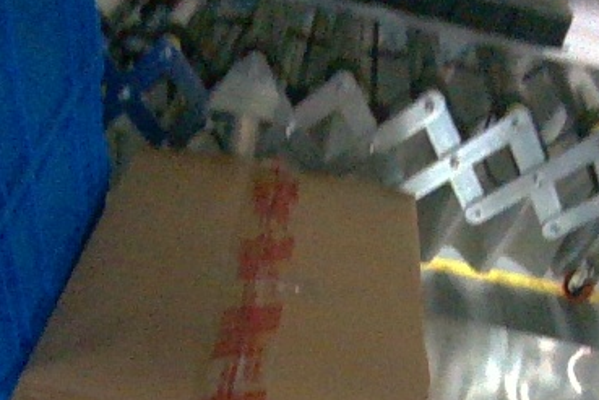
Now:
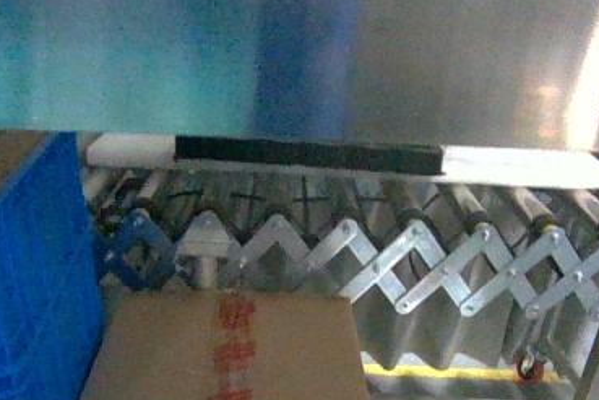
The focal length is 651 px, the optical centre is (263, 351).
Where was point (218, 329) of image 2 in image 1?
[249, 216]
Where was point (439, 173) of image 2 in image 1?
[558, 45]
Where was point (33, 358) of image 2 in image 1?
[0, 243]
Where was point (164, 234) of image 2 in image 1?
[197, 77]
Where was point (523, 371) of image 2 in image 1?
[570, 288]
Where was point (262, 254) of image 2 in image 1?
[316, 122]
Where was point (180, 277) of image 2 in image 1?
[211, 135]
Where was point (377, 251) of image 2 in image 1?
[460, 140]
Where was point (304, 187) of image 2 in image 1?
[376, 35]
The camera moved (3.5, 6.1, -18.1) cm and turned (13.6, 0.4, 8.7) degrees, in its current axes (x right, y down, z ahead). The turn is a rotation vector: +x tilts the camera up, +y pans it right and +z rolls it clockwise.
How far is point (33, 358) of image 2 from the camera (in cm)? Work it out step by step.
Same point in image 1: (0, 243)
Lens distortion: small
Corrected for the turn = (0, 243) rotated by (-13.6, -0.4, -8.7) degrees = (-6, 439)
Shift in y = 439 − 358 = 81 px
Pixels from centre = 439 − 351 = 88 px
Depth = (focal length × move down − pixels from centre × move ahead) ÷ shift = (651 × 6.1 − 88 × (-18.1)) ÷ 81 = (3971.1 − (-1592.8)) ÷ 81 = 5563.9 ÷ 81 = 68.7 cm
